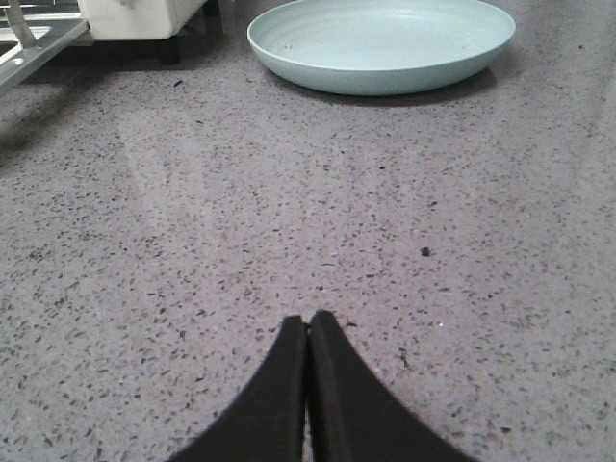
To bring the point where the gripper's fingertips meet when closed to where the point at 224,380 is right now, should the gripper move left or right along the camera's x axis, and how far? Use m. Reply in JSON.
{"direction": "left", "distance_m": 0.029}

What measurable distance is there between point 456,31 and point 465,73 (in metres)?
0.110

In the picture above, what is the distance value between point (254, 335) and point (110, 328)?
0.054 metres

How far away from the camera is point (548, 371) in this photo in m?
0.153

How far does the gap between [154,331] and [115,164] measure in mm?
132

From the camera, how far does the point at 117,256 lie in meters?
0.206

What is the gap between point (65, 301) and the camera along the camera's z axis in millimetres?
186

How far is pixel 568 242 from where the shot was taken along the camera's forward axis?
0.656ft

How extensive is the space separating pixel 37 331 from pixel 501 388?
163 millimetres

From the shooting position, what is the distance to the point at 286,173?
252 millimetres

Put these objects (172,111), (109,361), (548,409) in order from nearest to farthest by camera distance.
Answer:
(548,409)
(109,361)
(172,111)

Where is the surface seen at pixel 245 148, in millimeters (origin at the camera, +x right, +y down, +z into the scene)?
(-39, -42, 276)

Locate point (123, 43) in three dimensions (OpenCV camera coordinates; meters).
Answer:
(-0.164, -0.154, 0.414)

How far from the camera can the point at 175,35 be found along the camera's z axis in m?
0.374

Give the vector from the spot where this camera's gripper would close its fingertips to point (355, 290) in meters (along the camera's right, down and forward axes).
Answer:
(0.016, -0.005, 0.067)

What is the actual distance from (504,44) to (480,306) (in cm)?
21.8

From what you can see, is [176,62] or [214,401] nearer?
[214,401]

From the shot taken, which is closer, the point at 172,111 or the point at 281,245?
the point at 281,245

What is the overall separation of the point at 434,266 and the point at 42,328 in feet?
0.498

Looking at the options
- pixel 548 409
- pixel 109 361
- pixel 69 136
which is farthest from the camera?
pixel 69 136

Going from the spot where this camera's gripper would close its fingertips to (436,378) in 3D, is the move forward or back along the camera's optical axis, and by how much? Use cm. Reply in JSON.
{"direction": "forward", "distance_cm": 3.5}

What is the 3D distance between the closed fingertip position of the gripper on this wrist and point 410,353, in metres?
0.055

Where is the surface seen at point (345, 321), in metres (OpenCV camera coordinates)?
(0.012, 0.037, 0.172)

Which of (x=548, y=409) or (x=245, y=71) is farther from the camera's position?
(x=245, y=71)

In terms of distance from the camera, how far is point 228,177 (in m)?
0.252

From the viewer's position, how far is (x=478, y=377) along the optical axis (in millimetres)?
152

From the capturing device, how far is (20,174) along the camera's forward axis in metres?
0.264
